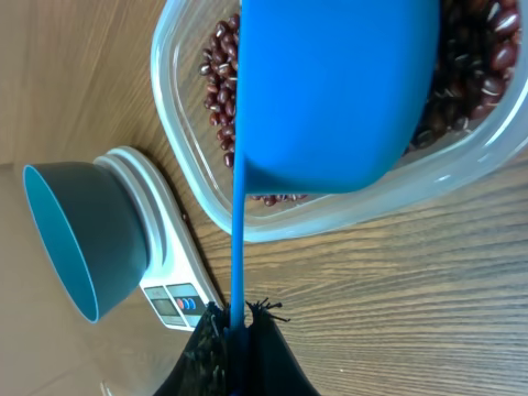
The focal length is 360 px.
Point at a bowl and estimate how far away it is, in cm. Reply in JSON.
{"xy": [86, 218], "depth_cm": 29.6}
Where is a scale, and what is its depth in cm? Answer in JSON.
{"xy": [176, 284], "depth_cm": 37.7}
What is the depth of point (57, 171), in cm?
31.5
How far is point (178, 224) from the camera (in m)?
0.35
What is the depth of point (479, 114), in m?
0.11
